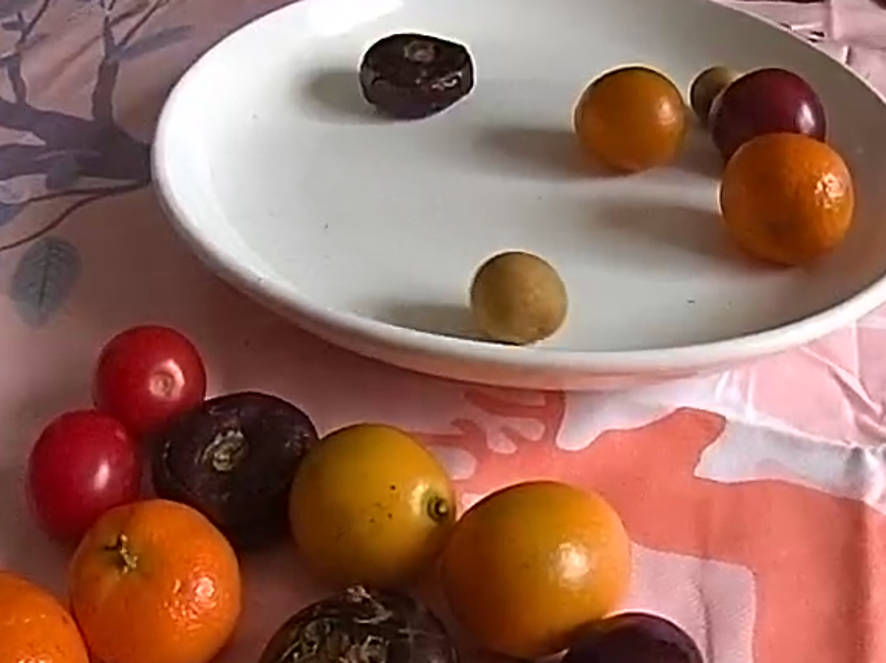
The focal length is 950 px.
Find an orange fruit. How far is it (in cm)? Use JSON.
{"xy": [631, 116], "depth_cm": 29.9}
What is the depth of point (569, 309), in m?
0.268
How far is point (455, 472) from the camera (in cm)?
23.4
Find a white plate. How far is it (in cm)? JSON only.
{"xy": [297, 234], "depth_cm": 28.4}
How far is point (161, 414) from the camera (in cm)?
22.0
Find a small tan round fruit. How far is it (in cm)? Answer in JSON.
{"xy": [518, 297], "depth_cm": 24.1}
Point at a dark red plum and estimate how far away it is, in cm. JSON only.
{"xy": [770, 108], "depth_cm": 29.5}
